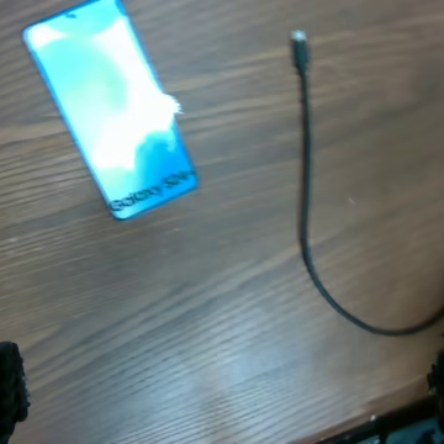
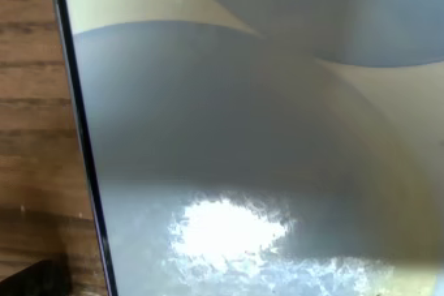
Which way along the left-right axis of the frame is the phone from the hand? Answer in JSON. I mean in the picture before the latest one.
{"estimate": "left"}
